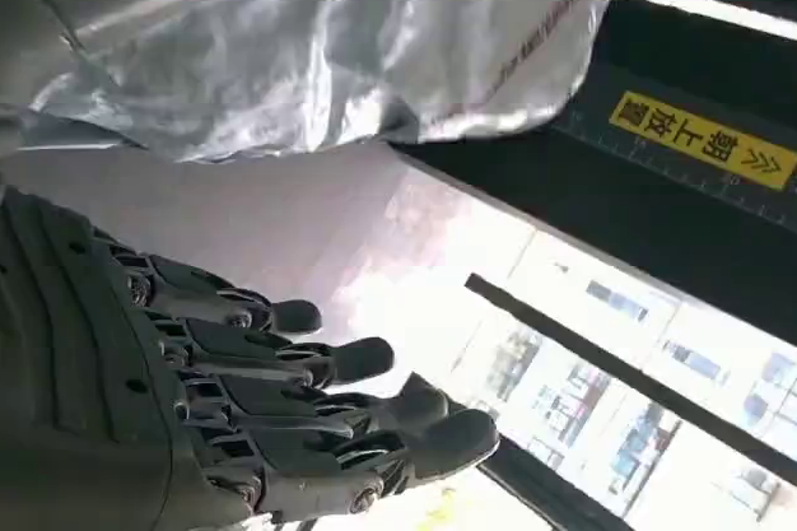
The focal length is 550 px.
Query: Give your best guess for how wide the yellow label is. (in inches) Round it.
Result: 1
